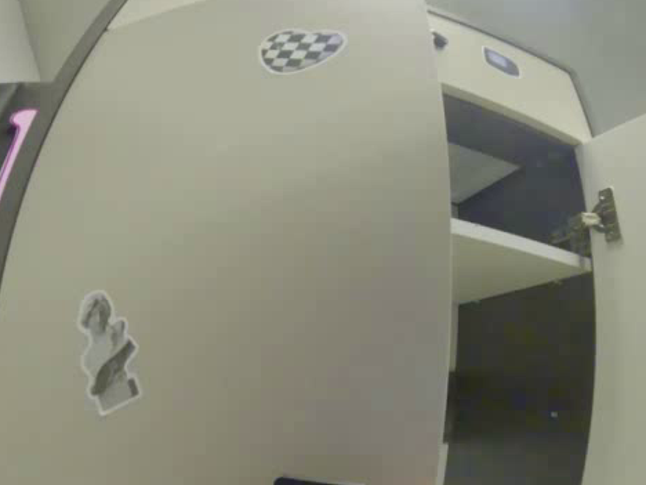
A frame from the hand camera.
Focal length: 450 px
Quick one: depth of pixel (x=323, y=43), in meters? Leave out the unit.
0.209
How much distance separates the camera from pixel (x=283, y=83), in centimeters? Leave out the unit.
20.1
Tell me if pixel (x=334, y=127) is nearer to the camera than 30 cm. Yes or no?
yes
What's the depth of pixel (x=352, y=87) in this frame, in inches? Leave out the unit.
7.7
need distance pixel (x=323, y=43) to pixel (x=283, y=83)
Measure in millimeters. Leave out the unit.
37
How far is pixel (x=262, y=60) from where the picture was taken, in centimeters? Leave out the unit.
21.0
